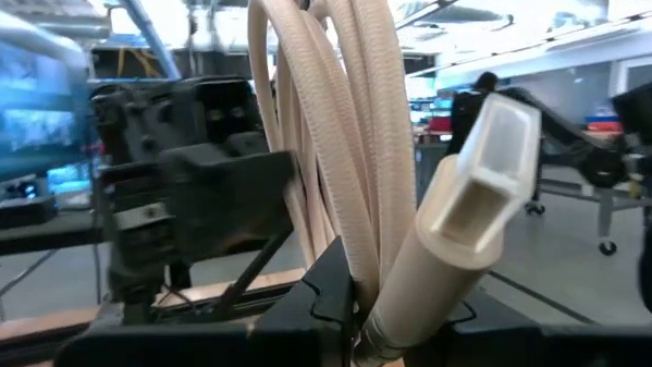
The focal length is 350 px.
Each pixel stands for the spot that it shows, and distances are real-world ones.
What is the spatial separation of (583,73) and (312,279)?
606.8cm

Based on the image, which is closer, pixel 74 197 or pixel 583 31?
pixel 74 197

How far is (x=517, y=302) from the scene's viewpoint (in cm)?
251.0

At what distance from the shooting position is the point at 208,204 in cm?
17.9

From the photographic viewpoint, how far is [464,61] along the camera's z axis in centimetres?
524.5

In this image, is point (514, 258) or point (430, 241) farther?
point (514, 258)

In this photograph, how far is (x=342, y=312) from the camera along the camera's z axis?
0.208ft

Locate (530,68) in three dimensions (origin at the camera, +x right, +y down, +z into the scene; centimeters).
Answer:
(303.0, -170.8, 511.1)

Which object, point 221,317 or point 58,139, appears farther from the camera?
point 58,139

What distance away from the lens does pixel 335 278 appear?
3.00 inches

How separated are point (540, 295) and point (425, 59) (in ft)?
12.72

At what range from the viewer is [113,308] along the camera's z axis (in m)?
0.72

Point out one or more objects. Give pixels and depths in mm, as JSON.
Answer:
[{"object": "coil", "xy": [360, 276], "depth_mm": 80}]

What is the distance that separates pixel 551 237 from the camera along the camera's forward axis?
3659 mm

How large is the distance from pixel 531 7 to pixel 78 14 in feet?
18.47

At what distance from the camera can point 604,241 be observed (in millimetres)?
3333

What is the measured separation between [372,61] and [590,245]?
4241 mm

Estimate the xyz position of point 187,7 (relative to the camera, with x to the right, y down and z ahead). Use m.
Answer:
(-1.554, -1.983, 3.999)
